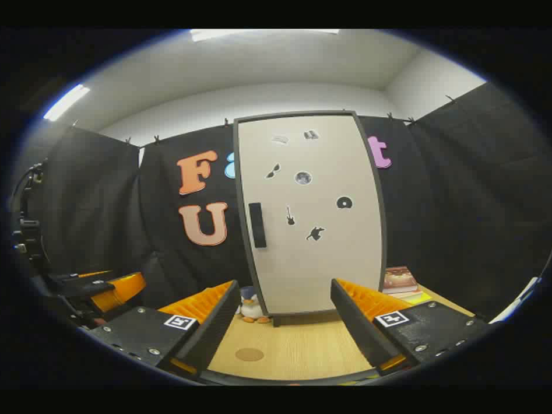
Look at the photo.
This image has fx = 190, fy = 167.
Input: Where along the depth axis is the tall cabinet at (310, 213), counting from the camera in inches? Round it. Number only.
Output: 19
Input: Estimate the extra distance from the camera to the spot at pixel (426, 193) compared with the spot at pixel (382, 240). In inches, please. Round it. Number only.
Output: 19
Input: For the spot at pixel (340, 179) and the spot at pixel (319, 94), whose distance to the camera is larger?
Output: spot at pixel (319, 94)
Input: Is the spot at pixel (378, 126) at less than 80 inches from the camera?
Output: yes
